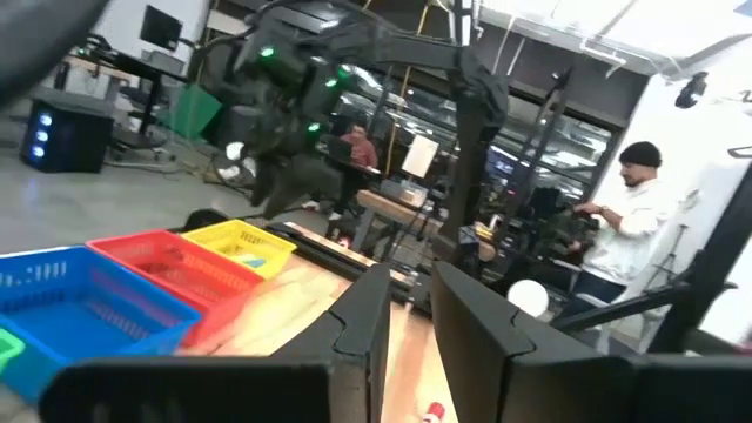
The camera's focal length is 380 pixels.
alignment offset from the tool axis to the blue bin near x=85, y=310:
Left: 294 mm, down: 155 mm.
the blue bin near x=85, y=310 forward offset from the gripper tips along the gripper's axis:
212 mm.
